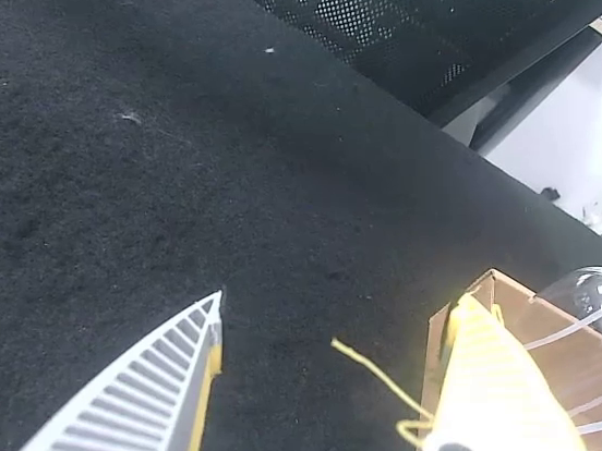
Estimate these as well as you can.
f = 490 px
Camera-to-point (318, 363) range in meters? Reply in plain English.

By my estimate, point (318, 363) is 0.232 m from the camera.

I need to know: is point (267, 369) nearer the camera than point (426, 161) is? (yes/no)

yes

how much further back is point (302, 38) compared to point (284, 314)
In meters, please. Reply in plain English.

Subtracting the depth of point (284, 314) from that of point (302, 38) gives 0.171 m.

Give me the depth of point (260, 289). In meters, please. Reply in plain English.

The distance between the camera and point (260, 289) comes out to 0.241 m.

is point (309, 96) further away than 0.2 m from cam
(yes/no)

yes

